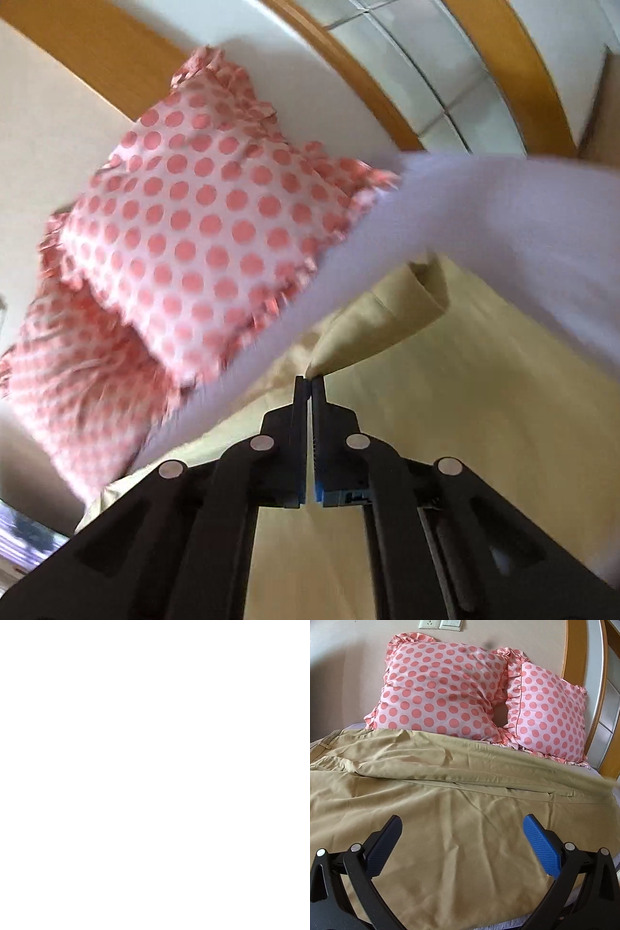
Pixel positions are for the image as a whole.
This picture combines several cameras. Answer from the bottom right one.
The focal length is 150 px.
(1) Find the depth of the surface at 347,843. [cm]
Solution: 11.6 cm
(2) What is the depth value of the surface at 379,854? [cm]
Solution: 6.8 cm
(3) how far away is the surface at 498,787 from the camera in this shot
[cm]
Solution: 26.7 cm
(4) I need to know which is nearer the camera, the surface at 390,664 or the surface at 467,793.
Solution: the surface at 467,793
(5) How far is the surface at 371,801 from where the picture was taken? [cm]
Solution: 17.8 cm
